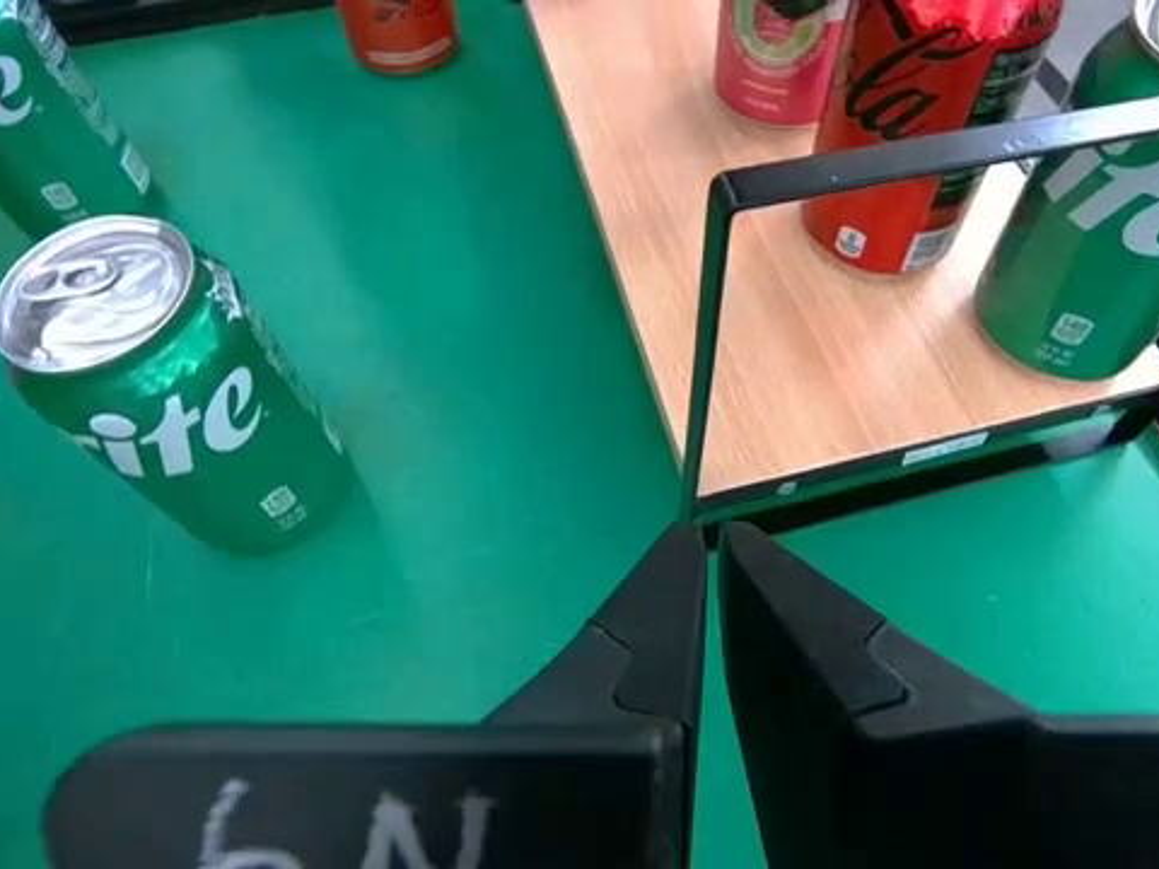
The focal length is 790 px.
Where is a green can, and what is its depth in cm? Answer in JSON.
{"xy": [153, 372], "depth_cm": 21.2}
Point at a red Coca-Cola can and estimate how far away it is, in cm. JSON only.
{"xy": [940, 56], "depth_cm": 23.0}
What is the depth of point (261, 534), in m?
0.287
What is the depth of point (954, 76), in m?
0.234
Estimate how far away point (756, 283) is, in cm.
32.0
